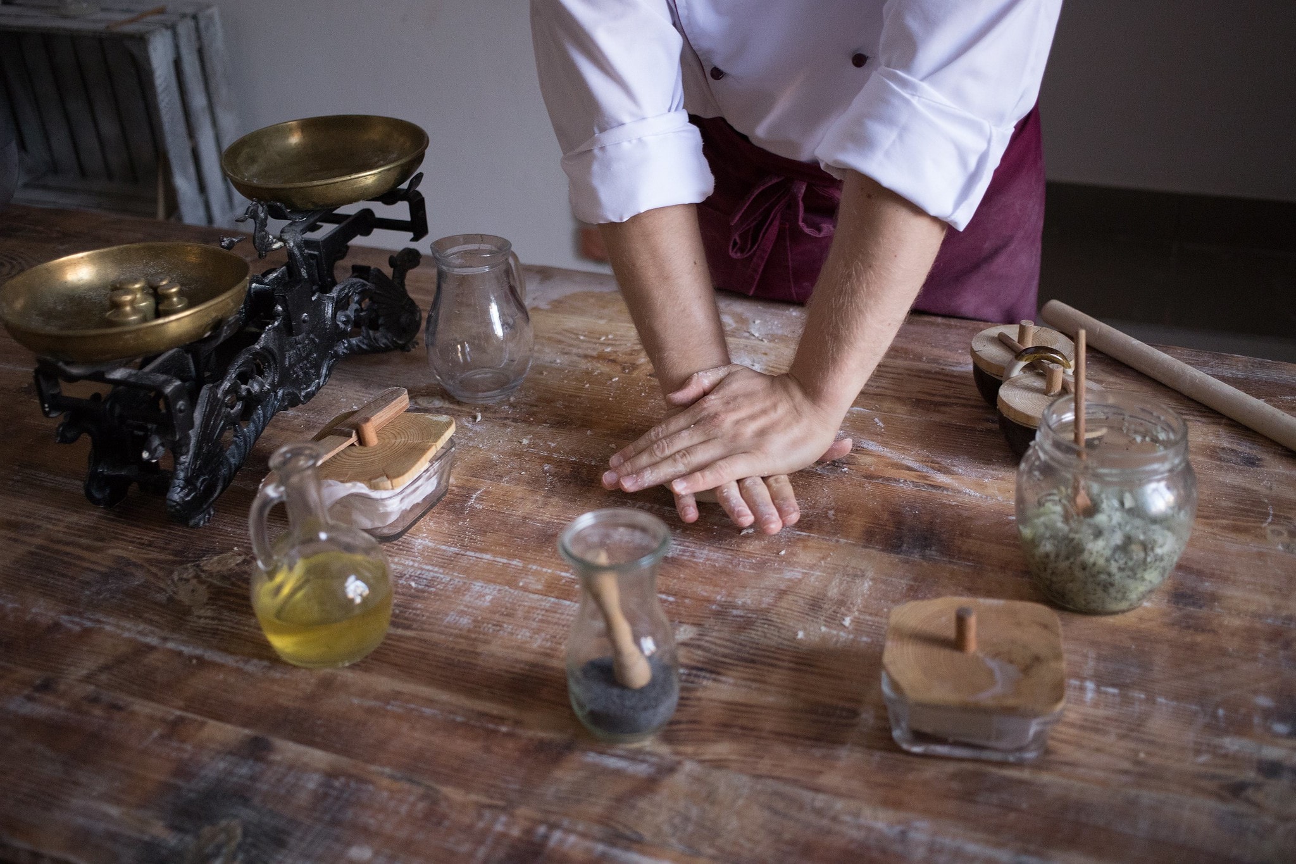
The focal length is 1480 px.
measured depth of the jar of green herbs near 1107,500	35 in
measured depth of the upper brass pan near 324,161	50 in
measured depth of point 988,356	44 in
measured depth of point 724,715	34 in
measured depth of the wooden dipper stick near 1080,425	35 in
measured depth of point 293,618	34 in
